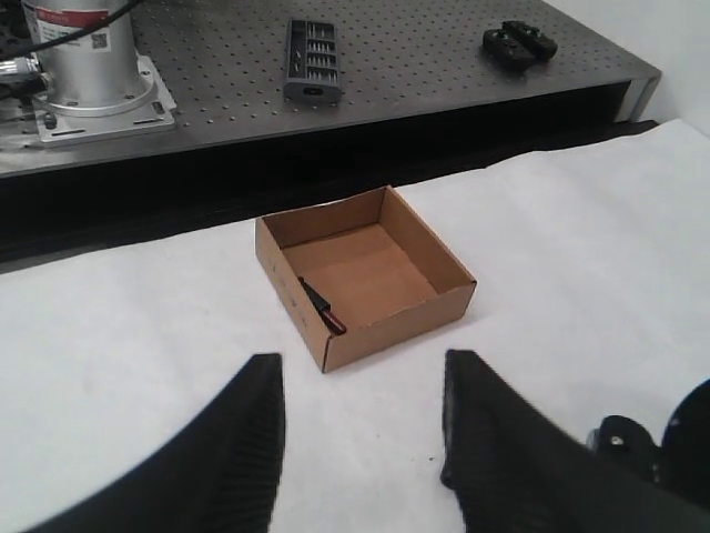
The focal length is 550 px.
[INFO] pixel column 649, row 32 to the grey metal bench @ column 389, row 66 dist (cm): 43.0
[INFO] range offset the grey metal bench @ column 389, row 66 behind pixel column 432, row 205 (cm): 11.7
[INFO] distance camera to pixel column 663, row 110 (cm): 86.0
